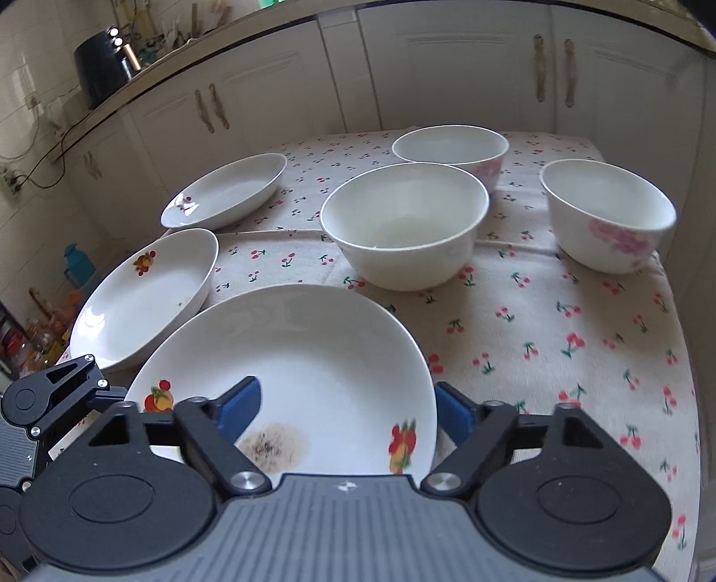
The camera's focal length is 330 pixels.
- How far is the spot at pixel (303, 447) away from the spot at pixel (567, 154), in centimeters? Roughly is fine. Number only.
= 44
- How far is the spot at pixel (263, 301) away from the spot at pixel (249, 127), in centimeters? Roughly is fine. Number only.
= 77
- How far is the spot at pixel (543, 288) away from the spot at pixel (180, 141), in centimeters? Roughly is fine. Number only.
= 107
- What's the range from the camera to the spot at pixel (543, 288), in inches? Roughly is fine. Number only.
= 8
